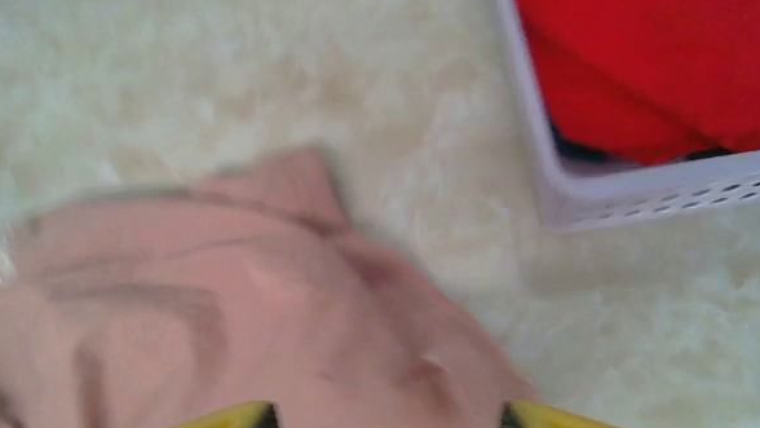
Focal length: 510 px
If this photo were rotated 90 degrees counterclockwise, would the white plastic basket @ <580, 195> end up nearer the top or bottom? top
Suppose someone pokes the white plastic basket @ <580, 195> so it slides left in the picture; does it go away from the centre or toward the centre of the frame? toward the centre
